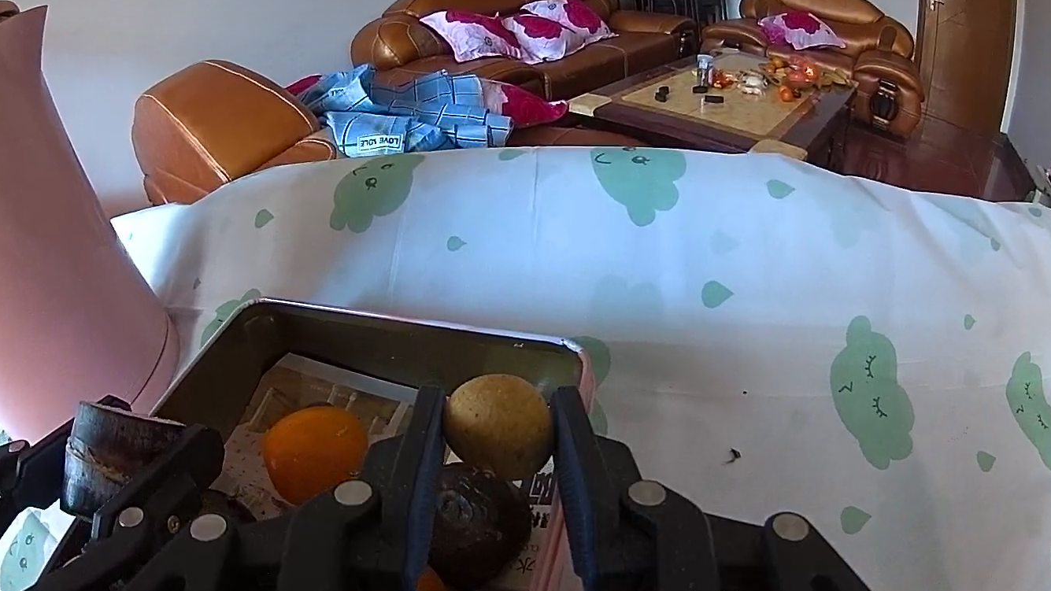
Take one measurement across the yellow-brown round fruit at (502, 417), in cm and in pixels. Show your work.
Physical size ≈ 2.3 cm
Opposite edges: (481, 468), (520, 378)
Apparent size = √((520 - 481)² + (468 - 378)²) = 98 px
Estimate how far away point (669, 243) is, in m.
0.203
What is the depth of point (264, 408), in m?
0.200
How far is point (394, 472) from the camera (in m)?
0.086
